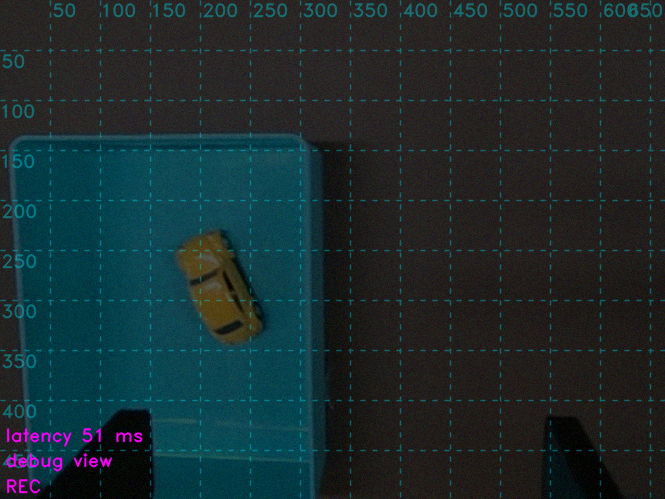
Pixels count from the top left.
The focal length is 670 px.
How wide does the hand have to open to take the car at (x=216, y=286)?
49 mm
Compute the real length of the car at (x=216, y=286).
103 mm
